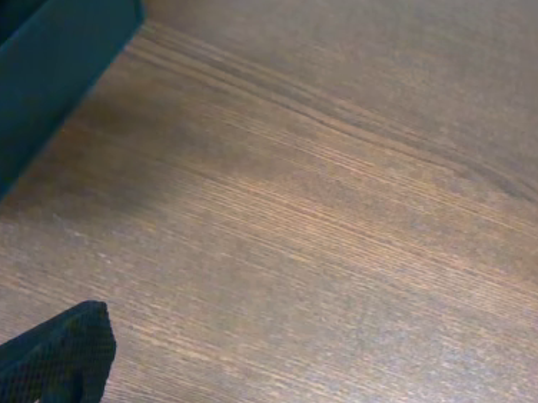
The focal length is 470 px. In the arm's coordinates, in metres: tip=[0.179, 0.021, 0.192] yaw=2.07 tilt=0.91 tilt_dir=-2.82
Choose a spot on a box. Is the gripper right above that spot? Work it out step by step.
Box: pixel (63, 19)
Going straight down, the gripper lands at: (257, 367)
Gap right in the picture ≈ -0.132 m
Gap up in the picture ≈ 0.180 m
Picture right, in the arm's axes = (cos(yaw), sin(yaw)) = (cos(2.07), sin(2.07)) = (-0.479, 0.878)
Picture up, in the arm's axes = (-sin(yaw), cos(yaw)) = (-0.878, -0.479)
Move = gap right * picture right + gap up * picture up = -0.132 * (-0.479, 0.878) + 0.180 * (-0.878, -0.479) = (-0.095, -0.202) m
Target = tip + move = (0.179, 0.021) + (-0.095, -0.202) = (0.084, -0.181) m
Length of the move = sqrt((-0.095)^2 + (-0.202)^2) = 0.223 m
Lined up (within 0.02 m)? 0.223 >= 0.02, so no
